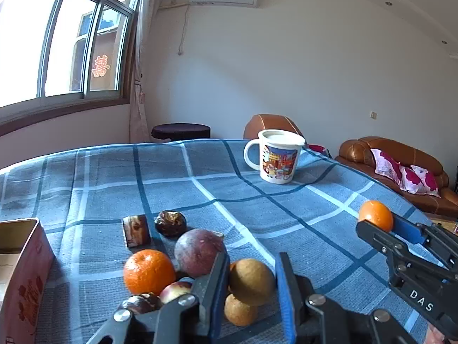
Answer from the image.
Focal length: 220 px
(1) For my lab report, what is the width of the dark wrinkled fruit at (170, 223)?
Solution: 0.040 m.
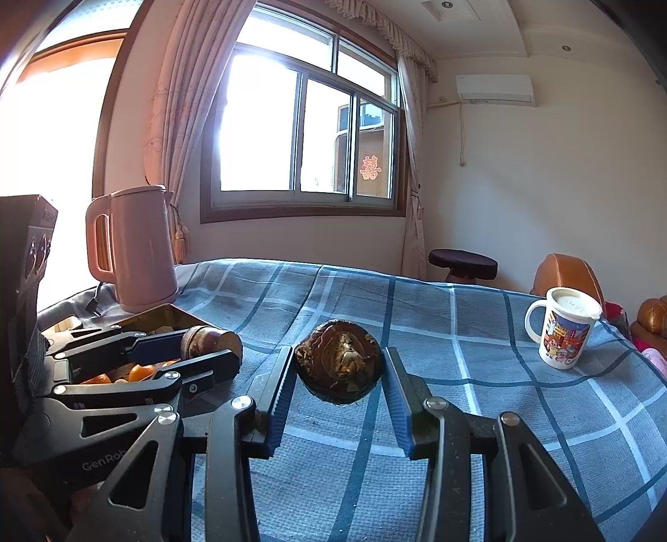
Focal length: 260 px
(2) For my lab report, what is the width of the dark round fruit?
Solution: 0.037 m.
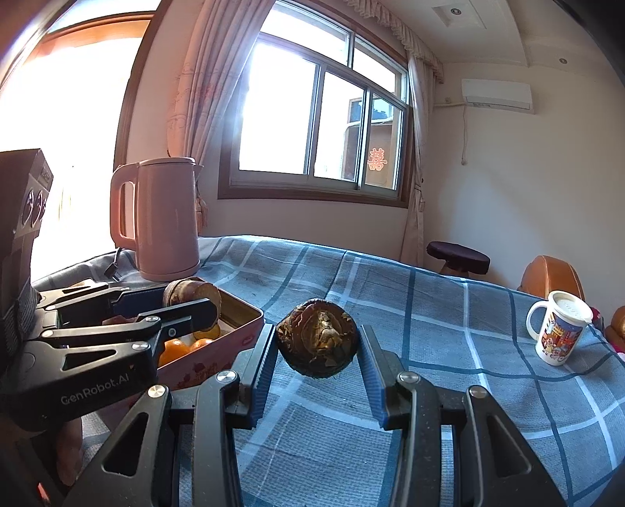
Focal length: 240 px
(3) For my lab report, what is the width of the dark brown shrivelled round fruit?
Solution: 0.038 m.
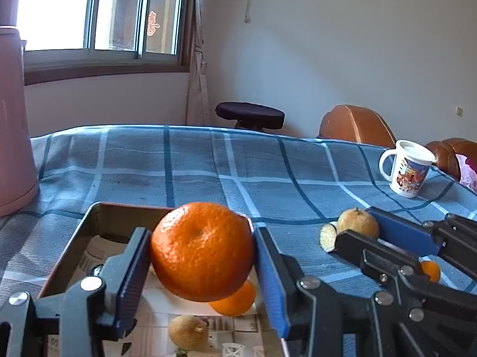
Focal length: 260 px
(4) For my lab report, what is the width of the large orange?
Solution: 0.044 m.
